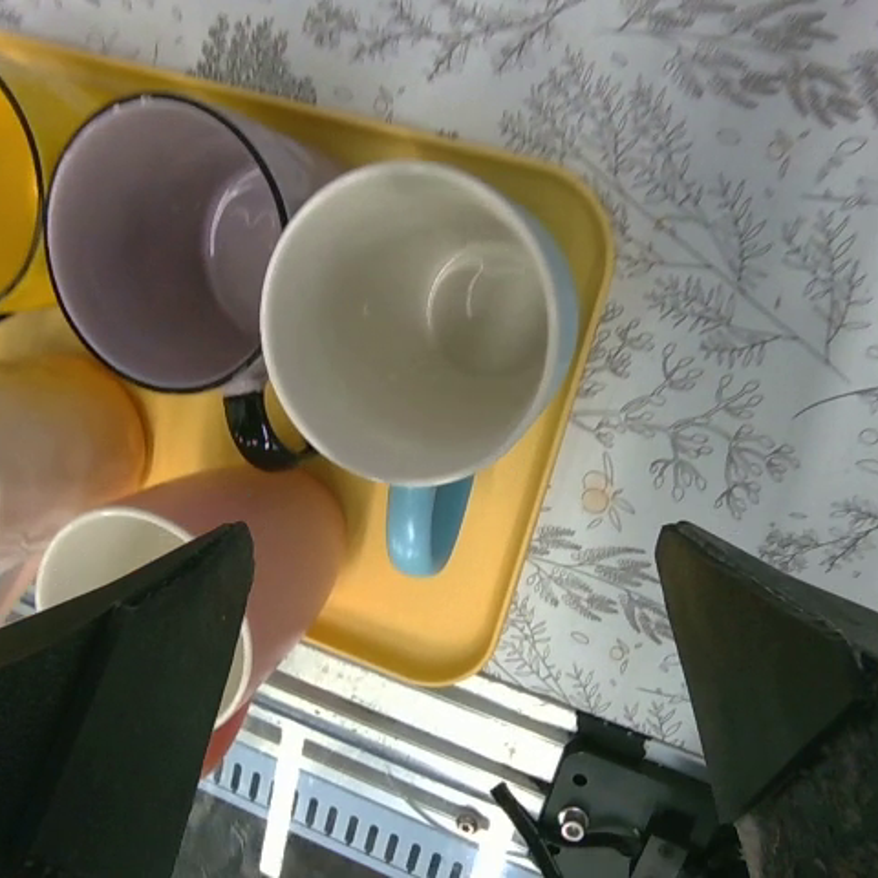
Does the floral cloth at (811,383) appear on the left or right relative to the tool tip? Right.
Quick check: fingertips to the orange tray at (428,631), along the approach axis, how far? 6.0 cm.
What's the remaining forward stroke to the light blue cup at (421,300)? 13.7 cm.
Does the end effector have to travel left to line up with the light blue cup? True or false? True.
